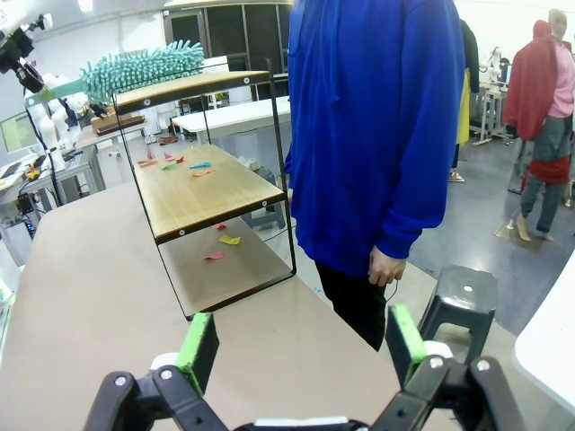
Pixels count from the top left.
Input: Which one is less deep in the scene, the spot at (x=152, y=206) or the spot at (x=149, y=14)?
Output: The spot at (x=152, y=206).
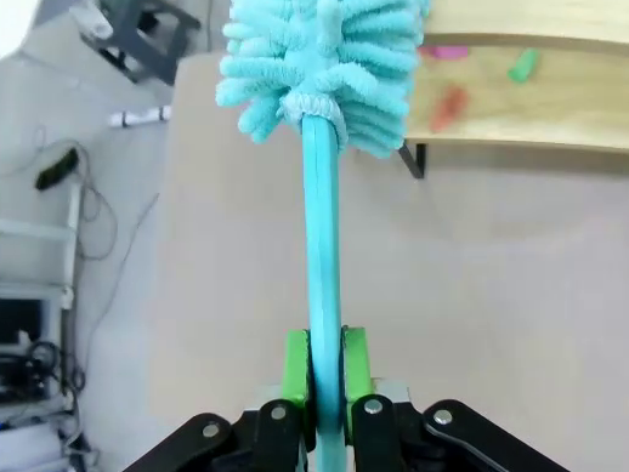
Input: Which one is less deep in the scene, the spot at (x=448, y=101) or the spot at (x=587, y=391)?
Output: The spot at (x=448, y=101).
